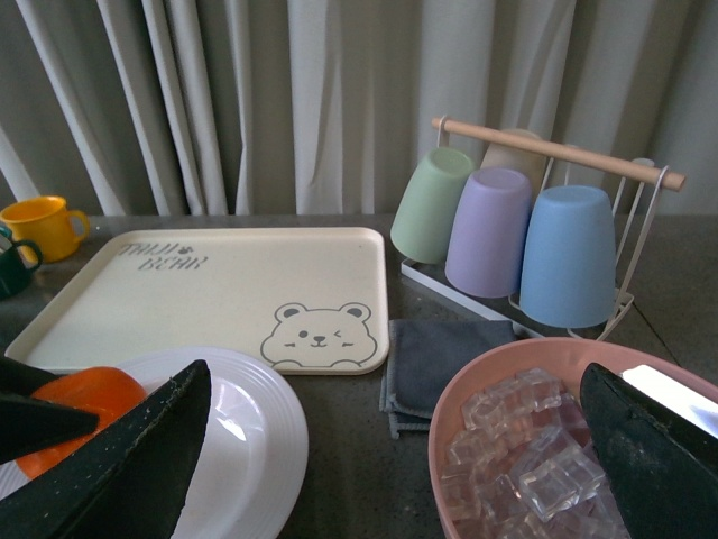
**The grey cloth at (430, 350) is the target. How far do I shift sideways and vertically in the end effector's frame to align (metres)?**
To line the gripper up with the grey cloth at (430, 350) in its own frame, it should move 0.058 metres right and 0.203 metres down.

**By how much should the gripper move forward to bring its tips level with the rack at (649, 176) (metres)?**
The remaining forward travel before the fingers are even with the rack at (649, 176) is 0.275 metres.

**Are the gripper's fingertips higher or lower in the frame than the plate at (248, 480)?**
The gripper's fingertips are higher in the frame.

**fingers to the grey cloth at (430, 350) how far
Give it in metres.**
The straight-line distance between the gripper tips and the grey cloth at (430, 350) is 0.330 metres.

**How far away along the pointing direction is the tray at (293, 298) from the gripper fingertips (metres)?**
The along-axis distance from the fingertips to the tray at (293, 298) works out to 0.357 metres.

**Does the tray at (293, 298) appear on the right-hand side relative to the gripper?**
Nope.

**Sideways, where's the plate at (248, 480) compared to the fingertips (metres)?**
The left/right gap between the gripper fingers and the plate at (248, 480) measures 0.088 metres left.

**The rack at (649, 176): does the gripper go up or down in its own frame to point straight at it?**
In the gripper's own frame, pointing straight at the rack at (649, 176) requires the gripper to move down.

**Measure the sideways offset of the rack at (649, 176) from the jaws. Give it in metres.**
The lateral shift required before the jaws line up with the rack at (649, 176) is 0.226 metres right.

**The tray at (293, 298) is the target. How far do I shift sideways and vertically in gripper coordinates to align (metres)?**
The in-plane displacement from the gripper axis to the tray at (293, 298) amounts to 0.085 metres left and 0.212 metres down.

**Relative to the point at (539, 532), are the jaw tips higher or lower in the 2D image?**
The jaw tips are higher in the 2D image.

